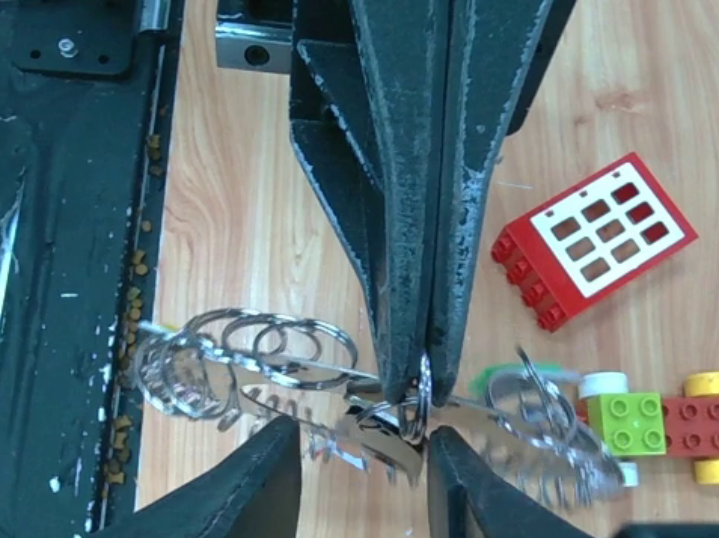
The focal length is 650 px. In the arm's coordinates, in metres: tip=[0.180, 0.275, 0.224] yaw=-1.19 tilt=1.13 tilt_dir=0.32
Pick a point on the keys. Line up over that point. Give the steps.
Keys: pixel (374, 430)
Spot straight below the gripper: (332, 487)
Gap right in the picture ≈ 0.001 m
Gap up in the picture ≈ 0.000 m
Picture right, in the arm's axes = (cos(yaw), sin(yaw)) = (cos(-1.19), sin(-1.19)) = (0.372, -0.928)
Picture up, in the arm's axes = (-sin(yaw), cos(yaw)) = (0.928, 0.372)
Move = gap right × picture right + gap up × picture up = 0.001 × (0.372, -0.928) + 0.000 × (0.928, 0.372) = (0.000, -0.001) m
Goal = tip + move = (0.180, 0.275) + (0.000, -0.001) = (0.180, 0.274) m
Length of the move = √(0.000² + (-0.001)²) = 0.001 m
Lined up before moving (within 0.02 m)? 0.001 < 0.02, so yes
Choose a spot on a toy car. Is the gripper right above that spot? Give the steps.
Toy car: pixel (676, 422)
Spot straight below the gripper: (332, 487)
Gap right in the picture ≈ 0.182 m
Gap up in the picture ≈ 0.033 m
Picture right, in the arm's axes = (cos(yaw), sin(yaw)) = (cos(-1.19), sin(-1.19)) = (0.372, -0.928)
Picture up, in the arm's axes = (-sin(yaw), cos(yaw)) = (0.928, 0.372)
Move = gap right × picture right + gap up × picture up = 0.182 × (0.372, -0.928) + 0.033 × (0.928, 0.372) = (0.098, -0.157) m
Goal = tip + move = (0.180, 0.275) + (0.098, -0.157) = (0.278, 0.118) m
Length of the move = √(0.098² + (-0.157)²) = 0.185 m
Lined up (within 0.02 m)? 0.185 ≥ 0.02, so no
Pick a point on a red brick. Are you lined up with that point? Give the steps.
Red brick: pixel (593, 253)
Spot straight below the gripper: (332, 487)
Gap right in the picture ≈ 0.141 m
Gap up in the picture ≈ 0.126 m
Picture right, in the arm's axes = (cos(yaw), sin(yaw)) = (cos(-1.19), sin(-1.19)) = (0.372, -0.928)
Picture up, in the arm's axes = (-sin(yaw), cos(yaw)) = (0.928, 0.372)
Move = gap right × picture right + gap up × picture up = 0.141 × (0.372, -0.928) + 0.126 × (0.928, 0.372) = (0.169, -0.084) m
Goal = tip + move = (0.180, 0.275) + (0.169, -0.084) = (0.349, 0.191) m
Length of the move = √(0.169² + (-0.084)²) = 0.189 m
Lined up (within 0.02 m)? 0.189 ≥ 0.02, so no
